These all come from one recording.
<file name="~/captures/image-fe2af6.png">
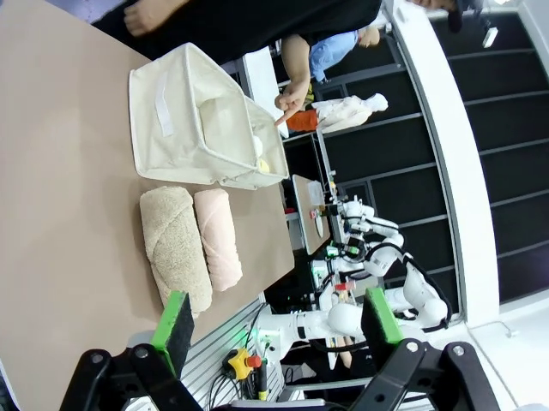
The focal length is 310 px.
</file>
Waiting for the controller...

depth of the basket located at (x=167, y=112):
48.2 cm
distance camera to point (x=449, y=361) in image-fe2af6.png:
8.7 cm
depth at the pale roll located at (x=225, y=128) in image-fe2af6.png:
73.9 cm
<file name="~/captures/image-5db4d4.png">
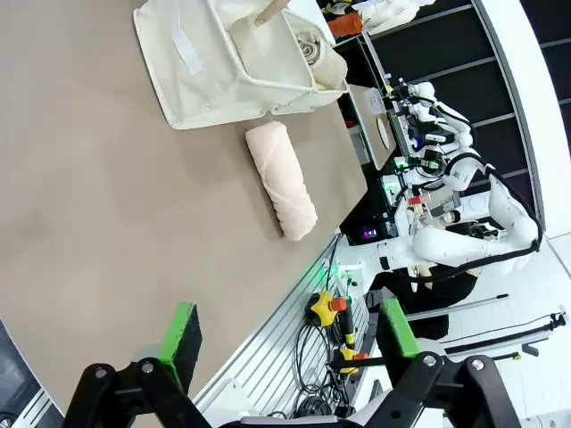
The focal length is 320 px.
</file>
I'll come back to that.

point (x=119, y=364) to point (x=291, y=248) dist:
40.3 cm
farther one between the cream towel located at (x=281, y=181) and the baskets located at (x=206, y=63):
the cream towel
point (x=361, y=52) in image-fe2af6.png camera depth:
397.3 cm
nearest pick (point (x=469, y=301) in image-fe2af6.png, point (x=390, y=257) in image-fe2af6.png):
point (x=390, y=257) in image-fe2af6.png
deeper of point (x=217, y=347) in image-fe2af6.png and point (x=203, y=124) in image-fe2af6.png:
point (x=217, y=347) in image-fe2af6.png
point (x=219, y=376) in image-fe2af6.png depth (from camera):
82.8 cm
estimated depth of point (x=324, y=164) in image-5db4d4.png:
88.0 cm
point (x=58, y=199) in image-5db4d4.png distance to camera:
26.5 cm
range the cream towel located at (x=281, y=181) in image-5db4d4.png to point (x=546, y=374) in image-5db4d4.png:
222.7 cm
